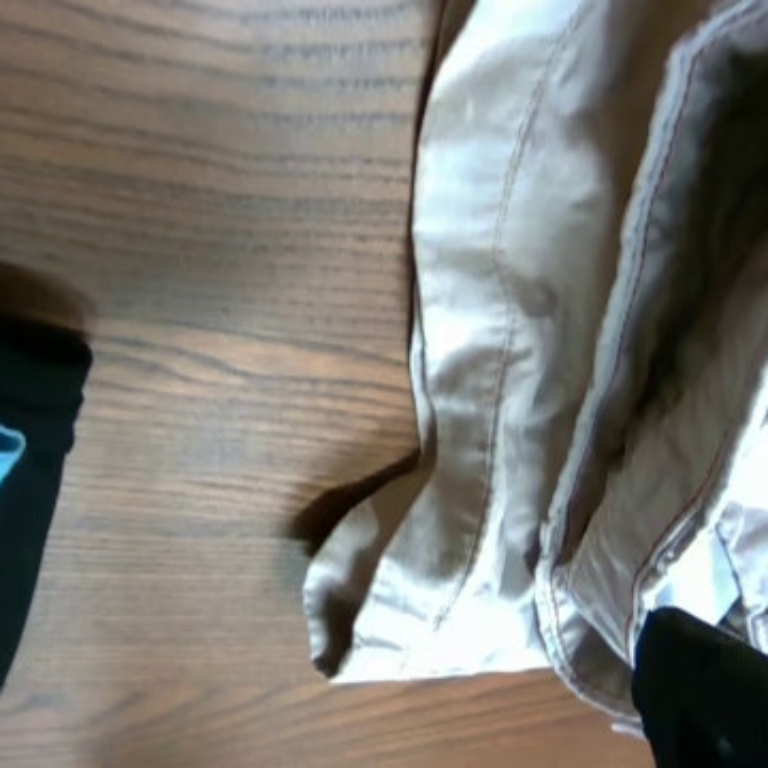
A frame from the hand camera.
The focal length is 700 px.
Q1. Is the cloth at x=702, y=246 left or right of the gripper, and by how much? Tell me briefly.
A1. Estimate: 11.3 cm to the right.

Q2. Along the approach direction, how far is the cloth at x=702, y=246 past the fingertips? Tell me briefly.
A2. I'd say 12.4 cm.

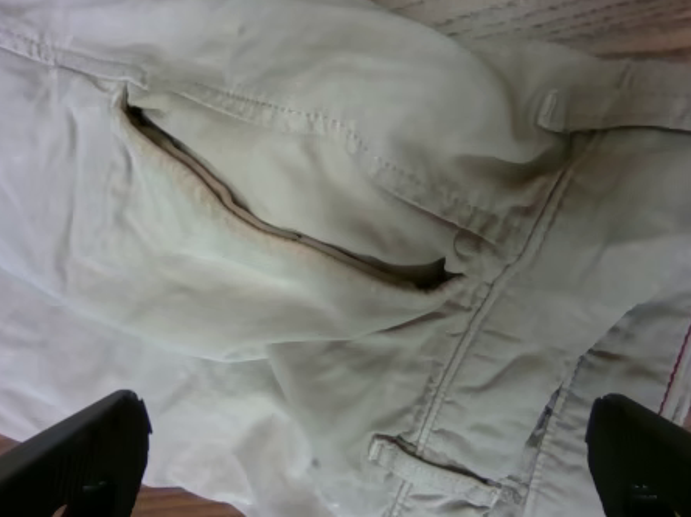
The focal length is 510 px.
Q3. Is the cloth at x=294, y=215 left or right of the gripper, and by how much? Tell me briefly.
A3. Estimate: 3.2 cm to the left.

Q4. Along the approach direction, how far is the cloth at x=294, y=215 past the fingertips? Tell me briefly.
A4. I'd say 13.0 cm.

